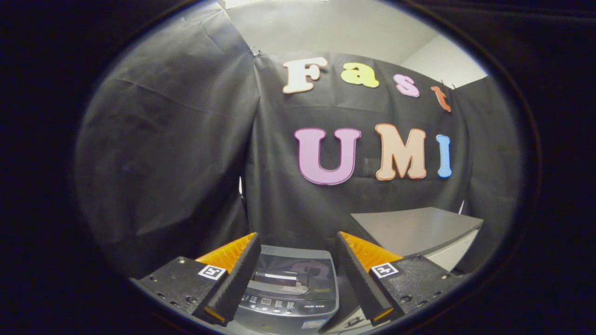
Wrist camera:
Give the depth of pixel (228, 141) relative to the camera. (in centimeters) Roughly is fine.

Roughly 51 cm.

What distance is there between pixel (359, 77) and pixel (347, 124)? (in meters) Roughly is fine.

Roughly 0.39 m.

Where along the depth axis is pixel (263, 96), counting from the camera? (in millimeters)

Roughly 688 mm.

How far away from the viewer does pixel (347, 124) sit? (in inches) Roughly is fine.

Roughly 26 in.

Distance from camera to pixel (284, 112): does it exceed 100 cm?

No.

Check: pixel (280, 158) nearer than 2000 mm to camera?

Yes.

